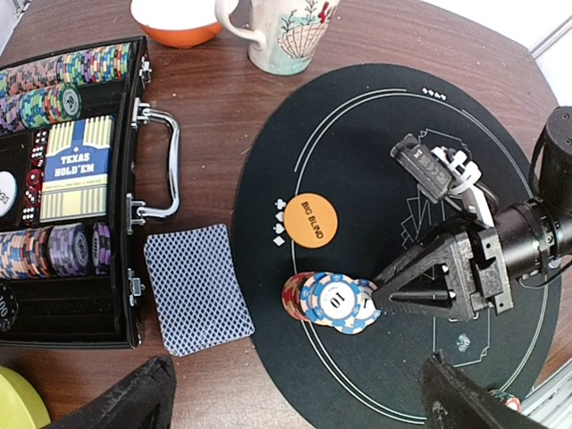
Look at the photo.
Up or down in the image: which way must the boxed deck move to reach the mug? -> Up.
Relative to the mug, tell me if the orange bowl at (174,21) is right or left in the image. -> Left.
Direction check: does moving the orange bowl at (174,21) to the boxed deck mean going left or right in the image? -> Left.
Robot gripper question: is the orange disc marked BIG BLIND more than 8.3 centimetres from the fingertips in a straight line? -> Yes.
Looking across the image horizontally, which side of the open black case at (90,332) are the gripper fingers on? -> Right.
